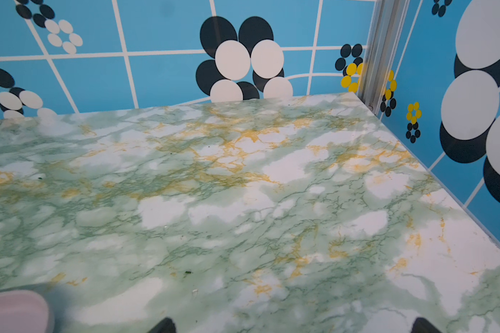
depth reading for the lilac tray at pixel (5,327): 16 cm.
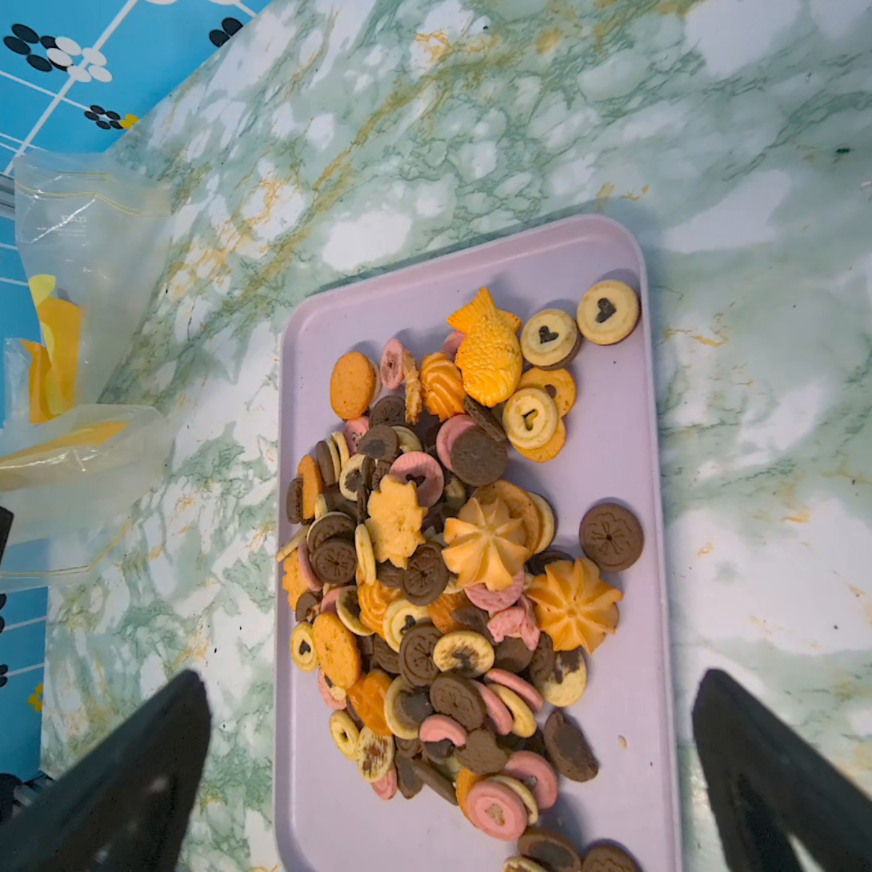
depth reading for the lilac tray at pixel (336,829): 32 cm.
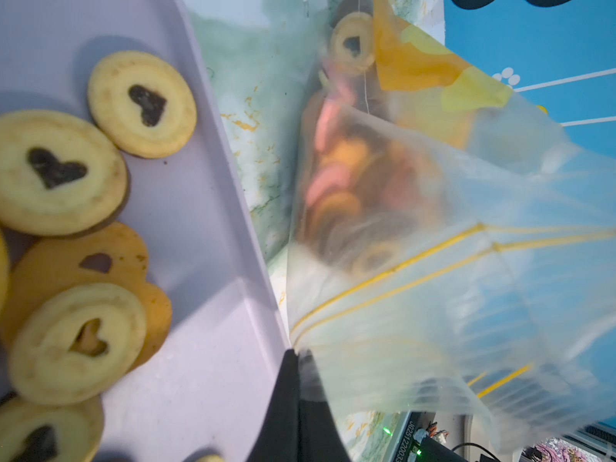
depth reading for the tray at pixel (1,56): 7 cm.
